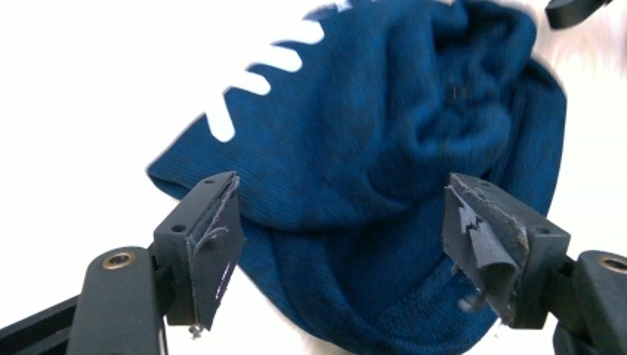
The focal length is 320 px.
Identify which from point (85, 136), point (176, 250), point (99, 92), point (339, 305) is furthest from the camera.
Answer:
point (99, 92)

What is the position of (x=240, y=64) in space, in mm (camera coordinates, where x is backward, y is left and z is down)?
(-255, 59, -90)

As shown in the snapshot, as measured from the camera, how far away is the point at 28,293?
0.158 metres

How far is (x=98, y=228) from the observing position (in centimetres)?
17.7

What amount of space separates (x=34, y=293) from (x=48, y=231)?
34mm

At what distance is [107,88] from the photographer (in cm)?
24.3

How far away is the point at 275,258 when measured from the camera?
15.7 cm

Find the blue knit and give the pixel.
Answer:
[385, 148]

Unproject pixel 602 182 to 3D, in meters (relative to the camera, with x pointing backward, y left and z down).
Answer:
(-0.188, -0.170, 0.003)

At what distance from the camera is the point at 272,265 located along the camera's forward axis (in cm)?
15.4

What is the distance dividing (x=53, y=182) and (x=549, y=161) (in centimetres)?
28.5

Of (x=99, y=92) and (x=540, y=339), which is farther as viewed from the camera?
(x=99, y=92)

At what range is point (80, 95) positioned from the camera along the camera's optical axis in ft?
0.782

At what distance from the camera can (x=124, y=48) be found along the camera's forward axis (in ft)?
0.891

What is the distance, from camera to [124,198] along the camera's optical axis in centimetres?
18.8

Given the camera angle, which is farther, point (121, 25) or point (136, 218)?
point (121, 25)

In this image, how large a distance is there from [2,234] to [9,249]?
1.2 centimetres

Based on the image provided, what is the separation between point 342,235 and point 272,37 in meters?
0.193
